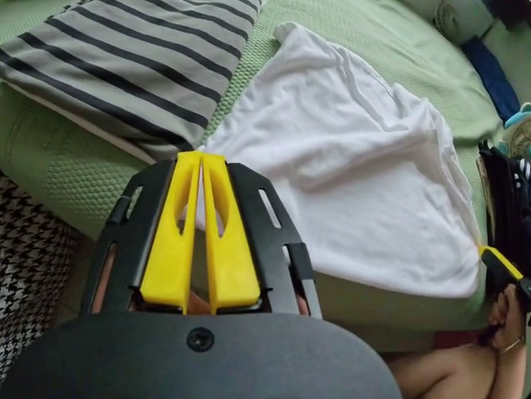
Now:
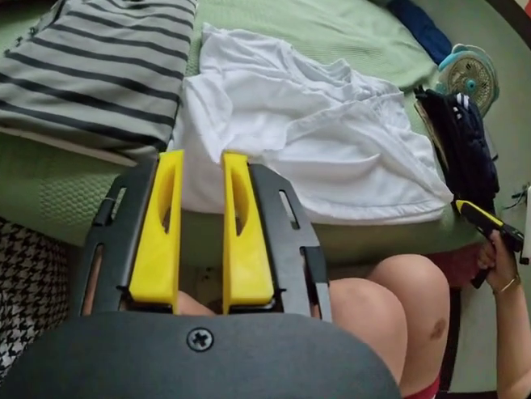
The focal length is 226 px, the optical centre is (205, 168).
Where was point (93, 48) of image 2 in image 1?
[137, 28]
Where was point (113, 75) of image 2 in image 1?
[152, 59]
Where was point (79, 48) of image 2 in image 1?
[123, 25]
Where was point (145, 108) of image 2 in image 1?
[178, 102]
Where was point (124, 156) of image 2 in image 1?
[144, 151]
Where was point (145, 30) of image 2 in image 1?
[198, 17]
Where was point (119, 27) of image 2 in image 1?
[171, 10]
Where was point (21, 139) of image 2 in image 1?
[45, 108]
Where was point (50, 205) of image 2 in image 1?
[57, 183]
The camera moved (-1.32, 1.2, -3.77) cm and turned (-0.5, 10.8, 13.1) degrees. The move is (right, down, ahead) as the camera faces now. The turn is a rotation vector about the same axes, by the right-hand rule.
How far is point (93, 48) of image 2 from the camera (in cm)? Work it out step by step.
Same point in image 1: (137, 28)
Lens distortion: too large to triangulate
Depth by eye ≈ 24.5 cm
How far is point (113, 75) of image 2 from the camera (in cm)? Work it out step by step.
Same point in image 1: (152, 59)
Lens distortion: too large to triangulate
Depth by eye ≈ 23.9 cm
